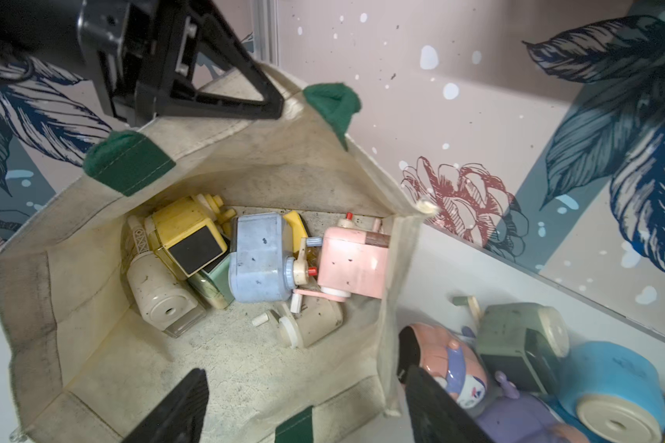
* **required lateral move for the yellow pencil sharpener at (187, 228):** left
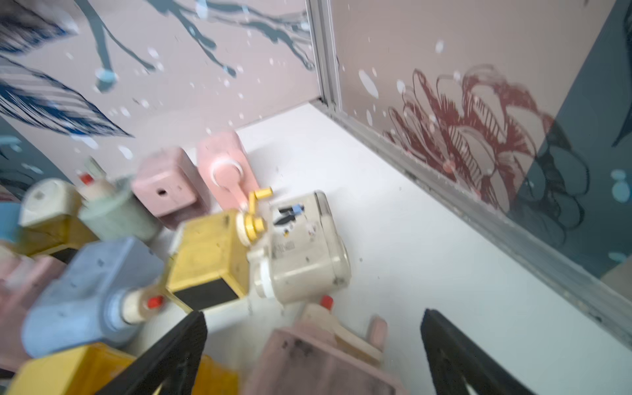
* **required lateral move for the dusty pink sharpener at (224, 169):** left
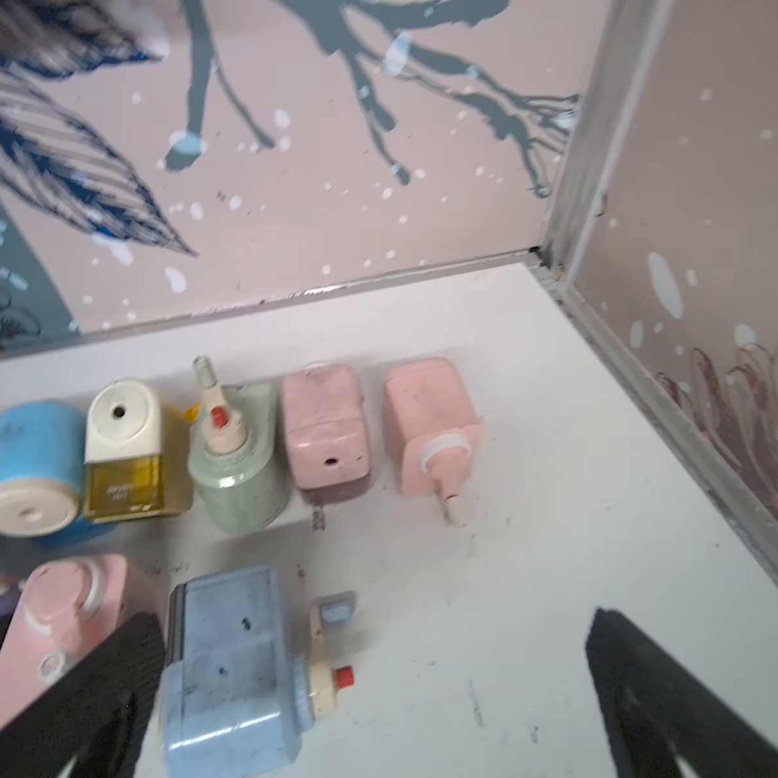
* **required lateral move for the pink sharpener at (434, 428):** right
